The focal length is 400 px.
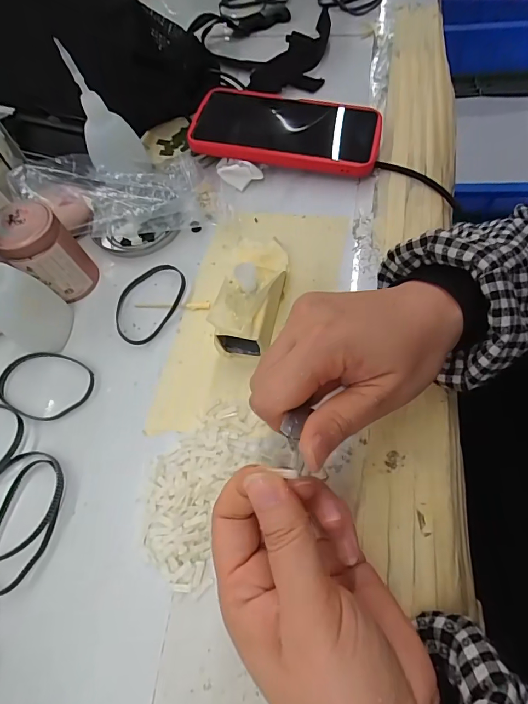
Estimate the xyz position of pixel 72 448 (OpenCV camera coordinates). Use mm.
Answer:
(-122, 62, 277)

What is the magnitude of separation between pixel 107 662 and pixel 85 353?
189 mm

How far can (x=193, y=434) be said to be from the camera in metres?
0.27

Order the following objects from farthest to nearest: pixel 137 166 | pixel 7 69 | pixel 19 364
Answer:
1. pixel 7 69
2. pixel 137 166
3. pixel 19 364

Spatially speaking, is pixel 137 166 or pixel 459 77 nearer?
pixel 137 166

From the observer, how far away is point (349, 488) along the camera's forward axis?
9.42 inches

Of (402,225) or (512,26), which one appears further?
(512,26)

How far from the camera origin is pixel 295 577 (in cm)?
14.9

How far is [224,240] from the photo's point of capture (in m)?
0.34

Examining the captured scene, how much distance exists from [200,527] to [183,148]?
348mm

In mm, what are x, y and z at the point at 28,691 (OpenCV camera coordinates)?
(-118, 173, 221)

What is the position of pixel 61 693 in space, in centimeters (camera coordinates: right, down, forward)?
(-10.1, 17.3, 21.9)

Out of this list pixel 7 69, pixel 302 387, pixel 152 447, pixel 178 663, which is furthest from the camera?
pixel 7 69

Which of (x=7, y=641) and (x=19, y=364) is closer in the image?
(x=7, y=641)

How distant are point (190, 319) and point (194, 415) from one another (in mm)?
75

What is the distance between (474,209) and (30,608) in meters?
0.56

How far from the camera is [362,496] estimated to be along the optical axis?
236 millimetres

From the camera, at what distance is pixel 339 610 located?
14.3 cm

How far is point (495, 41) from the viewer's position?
60.9 centimetres

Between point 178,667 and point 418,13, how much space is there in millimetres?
663

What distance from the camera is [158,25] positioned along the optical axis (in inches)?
15.50

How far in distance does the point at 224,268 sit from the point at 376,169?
0.566 ft

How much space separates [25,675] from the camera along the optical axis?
0.23 metres
